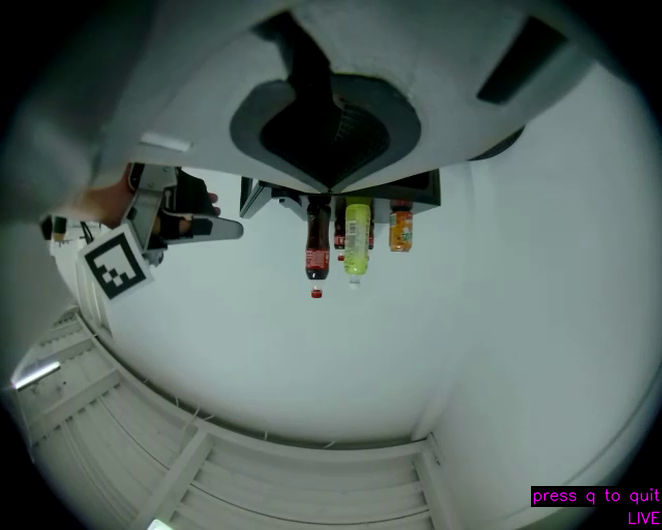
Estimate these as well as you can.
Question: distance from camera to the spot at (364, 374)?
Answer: 80.9 centimeters

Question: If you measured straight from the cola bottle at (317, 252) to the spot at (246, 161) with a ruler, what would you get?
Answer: 31.3 centimeters

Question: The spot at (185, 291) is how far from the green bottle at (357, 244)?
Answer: 109.3 centimeters

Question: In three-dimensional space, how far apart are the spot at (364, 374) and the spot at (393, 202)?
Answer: 91.1 centimeters

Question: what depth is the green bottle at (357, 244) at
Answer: 38.4 centimeters

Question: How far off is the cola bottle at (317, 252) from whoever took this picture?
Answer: 37.6 centimeters

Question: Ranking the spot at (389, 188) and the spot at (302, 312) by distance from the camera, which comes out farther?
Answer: The spot at (302, 312)

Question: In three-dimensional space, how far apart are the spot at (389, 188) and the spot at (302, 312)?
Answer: 66.2 centimeters

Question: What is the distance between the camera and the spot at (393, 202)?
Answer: 33.8 centimeters

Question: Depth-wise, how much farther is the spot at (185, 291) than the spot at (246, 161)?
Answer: 72.6 centimeters

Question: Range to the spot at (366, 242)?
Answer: 39.0 centimeters

